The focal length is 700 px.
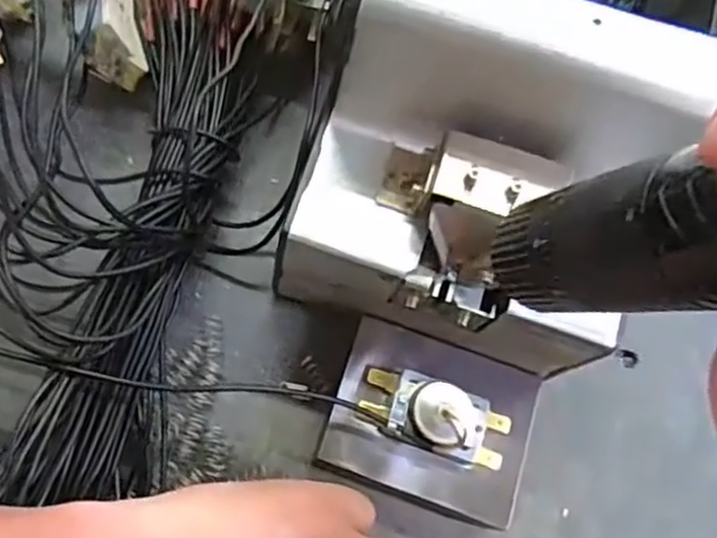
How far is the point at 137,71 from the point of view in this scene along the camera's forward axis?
1.087 ft

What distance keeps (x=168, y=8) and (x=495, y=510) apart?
27.3 cm

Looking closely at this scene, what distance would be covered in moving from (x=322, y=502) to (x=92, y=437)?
0.308ft

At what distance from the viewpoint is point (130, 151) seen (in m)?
0.344

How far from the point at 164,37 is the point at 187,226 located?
0.108 m

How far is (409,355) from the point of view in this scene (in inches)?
12.21

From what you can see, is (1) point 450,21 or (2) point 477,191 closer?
(1) point 450,21

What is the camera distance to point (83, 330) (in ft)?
0.889

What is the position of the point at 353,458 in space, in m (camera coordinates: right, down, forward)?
(-0.003, 0.078, 0.293)

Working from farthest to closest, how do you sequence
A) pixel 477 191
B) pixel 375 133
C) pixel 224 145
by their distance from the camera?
pixel 224 145 → pixel 375 133 → pixel 477 191

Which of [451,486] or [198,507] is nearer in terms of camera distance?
[198,507]

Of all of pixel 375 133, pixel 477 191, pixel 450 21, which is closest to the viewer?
pixel 450 21

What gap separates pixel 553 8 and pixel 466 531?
0.210 metres

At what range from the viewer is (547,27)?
22.3 cm

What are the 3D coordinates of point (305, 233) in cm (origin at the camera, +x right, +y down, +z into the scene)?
(-2.1, -1.3, 26.1)

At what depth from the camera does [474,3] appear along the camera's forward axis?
22.3 cm

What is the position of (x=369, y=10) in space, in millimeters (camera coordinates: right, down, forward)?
(2, -82, 224)

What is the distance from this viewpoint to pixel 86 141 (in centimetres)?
34.3

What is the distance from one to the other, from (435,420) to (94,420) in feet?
0.447

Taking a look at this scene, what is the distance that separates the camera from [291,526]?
0.247 meters

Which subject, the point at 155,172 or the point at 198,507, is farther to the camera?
the point at 155,172

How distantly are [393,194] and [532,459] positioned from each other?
0.145 metres

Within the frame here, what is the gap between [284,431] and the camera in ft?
1.037
